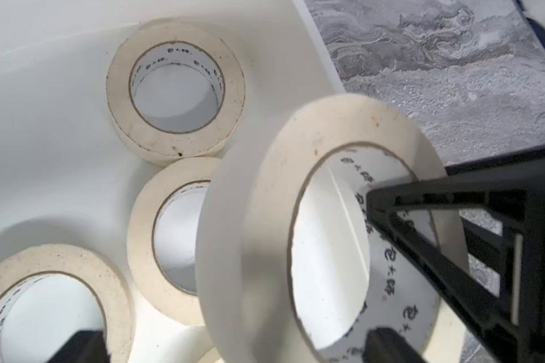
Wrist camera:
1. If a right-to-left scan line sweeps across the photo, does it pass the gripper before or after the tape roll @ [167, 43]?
before
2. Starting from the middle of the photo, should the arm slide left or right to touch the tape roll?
left
